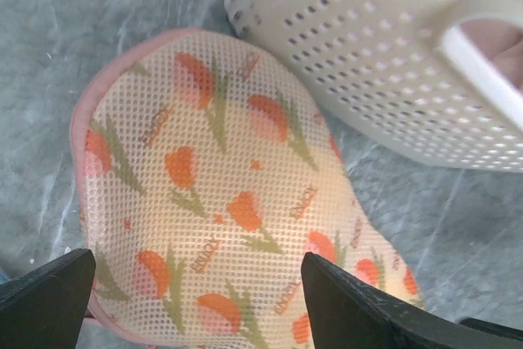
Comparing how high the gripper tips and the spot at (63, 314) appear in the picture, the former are higher.
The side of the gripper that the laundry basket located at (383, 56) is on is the right.
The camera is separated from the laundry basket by 6.7 inches.
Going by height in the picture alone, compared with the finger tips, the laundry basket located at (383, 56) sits higher.
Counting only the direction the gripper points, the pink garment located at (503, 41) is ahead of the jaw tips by 3.0 inches.
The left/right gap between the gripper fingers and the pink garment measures 5.0 inches right.
